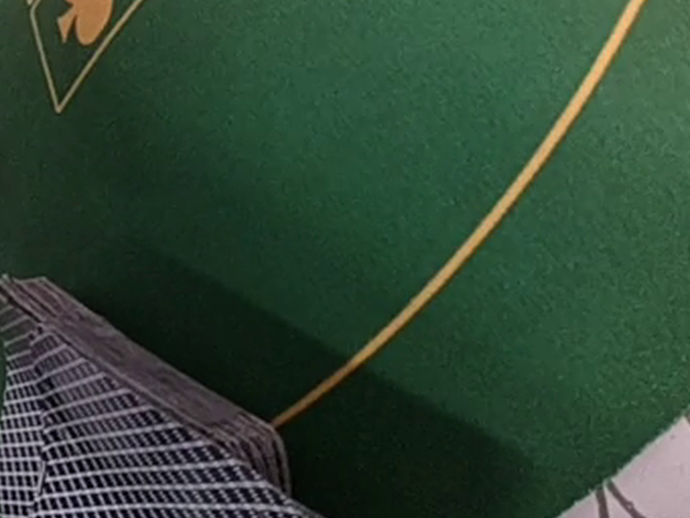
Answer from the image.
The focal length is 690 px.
I'd like to know how much farther the spot at pixel (59, 59) is than the spot at pixel (163, 128) from where the camera is. I need it in centimeters.
roughly 3.0 cm
What distance separates the spot at pixel (419, 411) from the camera? I need it in centimeters.
roughly 10.1 cm
The spot at pixel (642, 175) and the spot at pixel (331, 338): which is further from the camera?
the spot at pixel (331, 338)
which one closer to camera, the spot at pixel (611, 370) or the spot at pixel (234, 281)?
the spot at pixel (611, 370)
what is distance between the spot at pixel (59, 59) and the spot at pixel (611, 370)
I need it in centimeters.
roughly 15.4 cm
